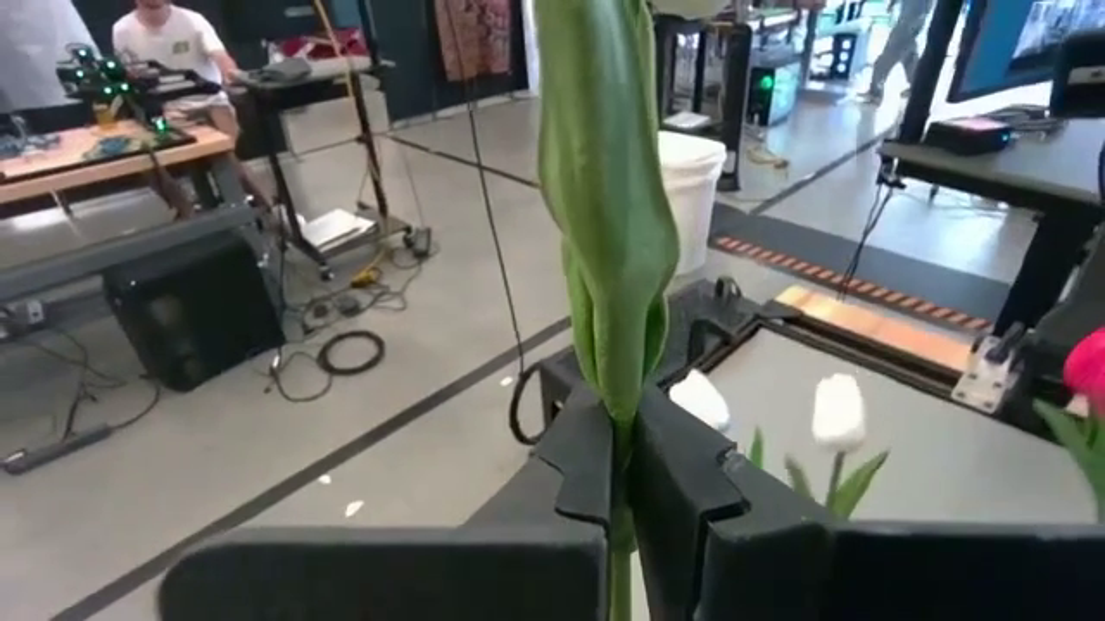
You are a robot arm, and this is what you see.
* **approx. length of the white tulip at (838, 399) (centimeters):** 4.6
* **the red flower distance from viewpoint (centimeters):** 37.7
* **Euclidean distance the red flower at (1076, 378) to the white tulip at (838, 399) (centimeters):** 19.1
